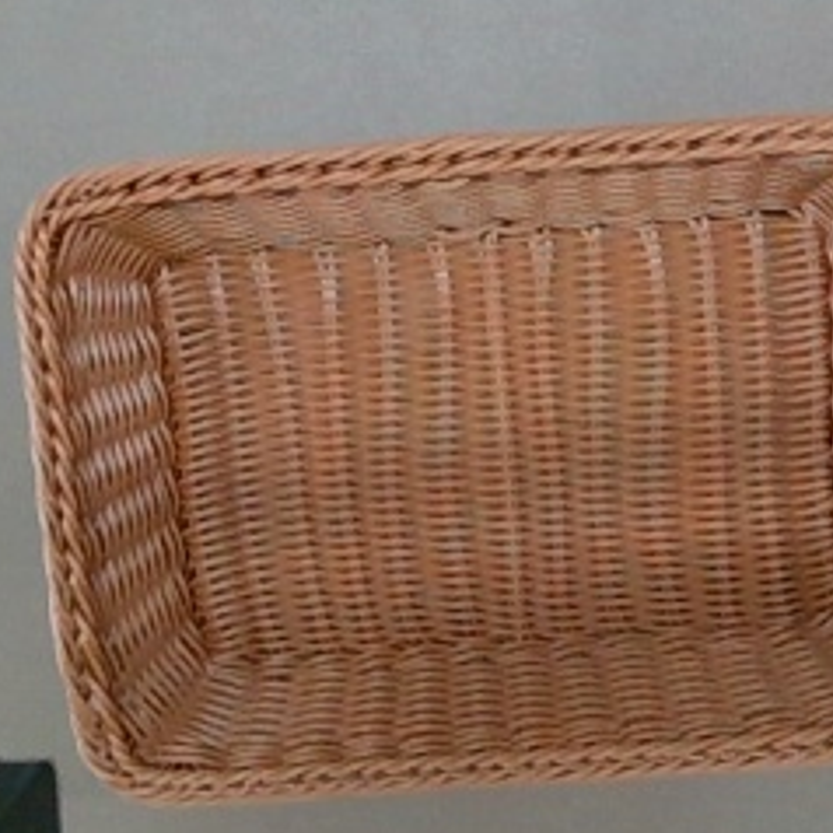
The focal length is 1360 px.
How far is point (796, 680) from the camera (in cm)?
53.0
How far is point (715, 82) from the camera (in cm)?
55.1
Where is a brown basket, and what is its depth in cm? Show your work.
Location: (481, 456)
Edge pixels: (475, 139), (515, 779)
Size in the image = sqrt((515 - 475)^2 + (779 - 139)^2) = 641 px
Actual size: about 23.8 cm
Distance = focal length * actual size / size in the image = 1360 * 23.8 / 641 = 50.5 cm
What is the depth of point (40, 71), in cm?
55.0
